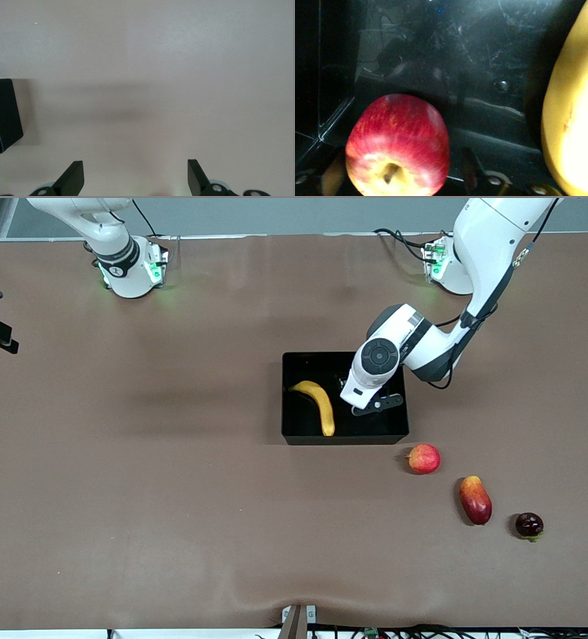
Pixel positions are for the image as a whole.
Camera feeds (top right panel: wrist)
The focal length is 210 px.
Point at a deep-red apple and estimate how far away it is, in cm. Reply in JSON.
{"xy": [397, 150], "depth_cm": 12.0}
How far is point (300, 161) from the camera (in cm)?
18.5
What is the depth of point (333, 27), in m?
0.161
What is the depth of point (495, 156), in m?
0.191
